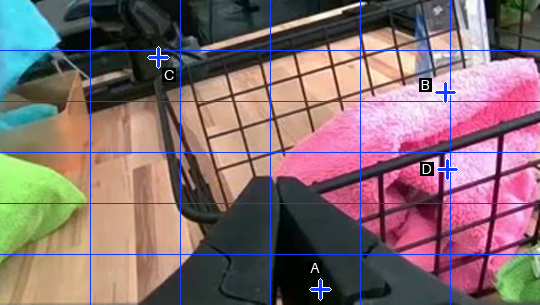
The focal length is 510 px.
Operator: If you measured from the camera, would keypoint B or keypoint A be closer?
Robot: That's keypoint A.
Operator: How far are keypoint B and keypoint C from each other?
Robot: Roughly 51.3 cm in a straight line.
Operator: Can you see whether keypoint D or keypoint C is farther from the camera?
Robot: Probably keypoint C.
